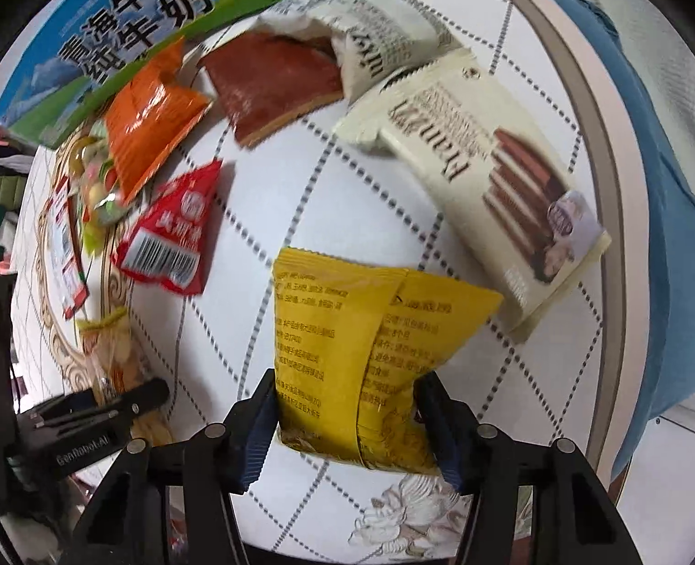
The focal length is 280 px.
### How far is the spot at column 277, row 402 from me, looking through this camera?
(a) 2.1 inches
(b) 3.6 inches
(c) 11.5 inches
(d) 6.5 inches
(b)

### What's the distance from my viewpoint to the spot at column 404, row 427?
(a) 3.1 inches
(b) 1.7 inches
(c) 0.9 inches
(a)

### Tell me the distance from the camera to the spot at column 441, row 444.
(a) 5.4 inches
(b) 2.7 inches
(b)

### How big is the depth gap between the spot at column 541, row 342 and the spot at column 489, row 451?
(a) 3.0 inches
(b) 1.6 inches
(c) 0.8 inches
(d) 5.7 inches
(b)

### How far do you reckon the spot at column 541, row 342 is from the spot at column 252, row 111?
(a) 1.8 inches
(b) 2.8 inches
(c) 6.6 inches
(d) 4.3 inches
(c)

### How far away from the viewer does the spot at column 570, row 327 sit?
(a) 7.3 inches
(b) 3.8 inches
(b)

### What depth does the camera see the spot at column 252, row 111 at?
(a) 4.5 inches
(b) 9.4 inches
(a)

